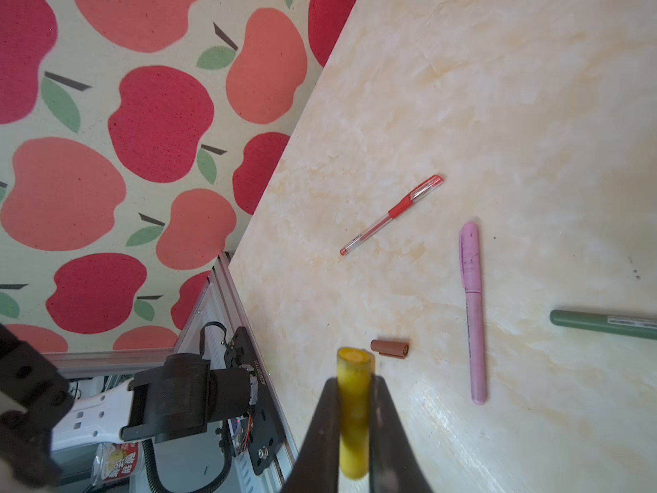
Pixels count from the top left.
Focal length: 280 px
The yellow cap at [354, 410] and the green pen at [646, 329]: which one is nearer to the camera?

the yellow cap

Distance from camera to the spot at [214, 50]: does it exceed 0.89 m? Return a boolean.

false

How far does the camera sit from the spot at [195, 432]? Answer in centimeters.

34.9 cm

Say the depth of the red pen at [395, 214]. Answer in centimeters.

30.7 cm

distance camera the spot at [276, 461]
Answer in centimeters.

37.9 cm

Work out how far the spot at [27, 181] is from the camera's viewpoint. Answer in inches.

18.0 in

